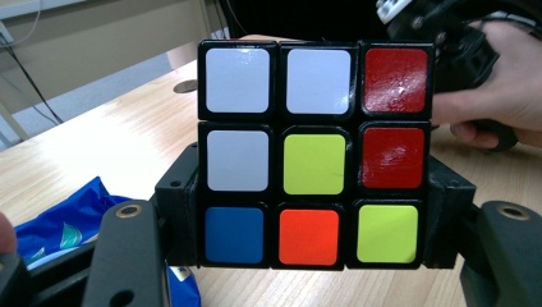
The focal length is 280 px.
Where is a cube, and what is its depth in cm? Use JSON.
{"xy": [313, 154], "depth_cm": 7.7}
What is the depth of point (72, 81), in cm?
133.4
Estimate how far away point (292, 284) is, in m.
0.186
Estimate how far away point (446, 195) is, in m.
0.072
